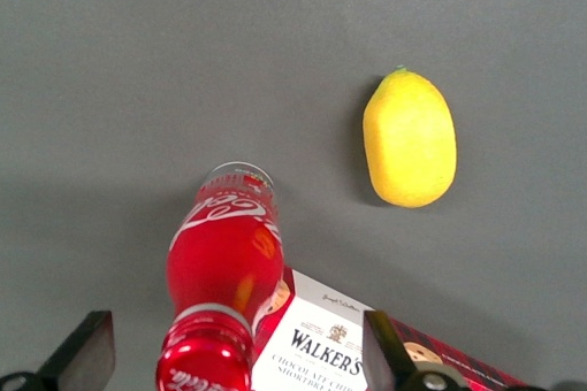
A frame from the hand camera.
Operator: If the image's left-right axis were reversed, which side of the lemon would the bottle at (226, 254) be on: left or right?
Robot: Right.
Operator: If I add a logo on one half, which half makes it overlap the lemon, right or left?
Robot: Right.
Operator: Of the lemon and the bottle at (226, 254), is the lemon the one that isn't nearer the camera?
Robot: Yes.
